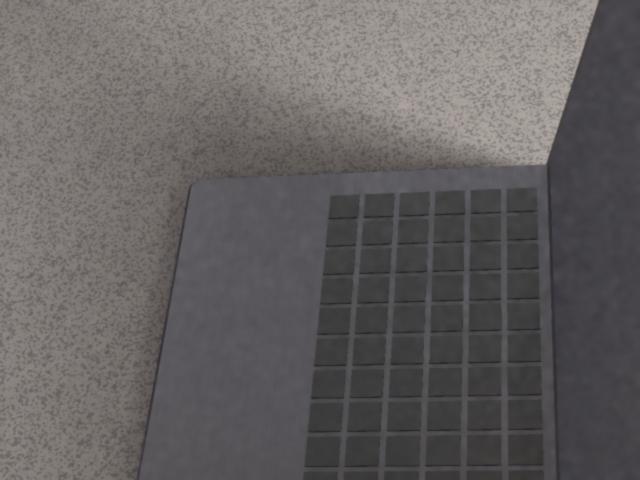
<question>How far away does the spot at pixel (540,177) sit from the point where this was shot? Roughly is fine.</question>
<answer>about 757 mm</answer>
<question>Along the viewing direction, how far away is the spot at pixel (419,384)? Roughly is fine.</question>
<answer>about 684 mm</answer>
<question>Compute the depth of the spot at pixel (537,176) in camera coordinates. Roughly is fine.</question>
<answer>about 758 mm</answer>
